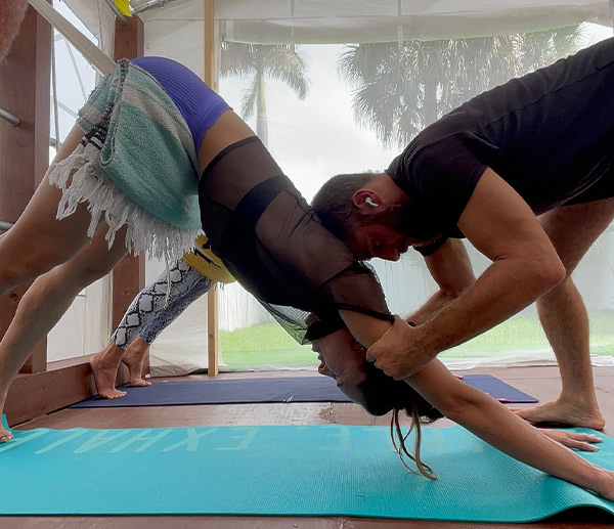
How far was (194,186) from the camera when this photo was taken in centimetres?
115

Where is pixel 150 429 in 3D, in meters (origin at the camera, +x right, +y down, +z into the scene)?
(-0.48, 0.50, 1.53)

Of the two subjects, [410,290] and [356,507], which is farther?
[410,290]

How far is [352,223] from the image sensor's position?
1.07m

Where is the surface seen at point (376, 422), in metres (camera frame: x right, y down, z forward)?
(0.22, 0.49, 1.56)

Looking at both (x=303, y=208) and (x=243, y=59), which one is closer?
(x=303, y=208)

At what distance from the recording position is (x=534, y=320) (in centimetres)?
312

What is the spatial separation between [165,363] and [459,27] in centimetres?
285

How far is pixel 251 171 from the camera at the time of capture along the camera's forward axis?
105cm

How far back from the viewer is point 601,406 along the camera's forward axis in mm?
1694

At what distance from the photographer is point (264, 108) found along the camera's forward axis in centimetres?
325

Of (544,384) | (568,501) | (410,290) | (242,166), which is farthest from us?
(410,290)

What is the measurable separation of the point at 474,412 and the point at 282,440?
1.95ft

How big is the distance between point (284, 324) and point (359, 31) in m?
2.50

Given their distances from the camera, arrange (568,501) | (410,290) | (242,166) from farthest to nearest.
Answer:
(410,290)
(242,166)
(568,501)

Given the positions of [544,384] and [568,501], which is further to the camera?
[544,384]

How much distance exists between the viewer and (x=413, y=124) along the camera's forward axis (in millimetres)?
3148

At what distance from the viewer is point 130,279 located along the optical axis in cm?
282

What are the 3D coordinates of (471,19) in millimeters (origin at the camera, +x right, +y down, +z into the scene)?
(1061, -1581, 3238)

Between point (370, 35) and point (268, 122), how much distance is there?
88 centimetres

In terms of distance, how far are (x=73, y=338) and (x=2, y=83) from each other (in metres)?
1.36

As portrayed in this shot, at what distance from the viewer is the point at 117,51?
9.82ft

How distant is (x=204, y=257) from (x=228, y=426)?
860 millimetres
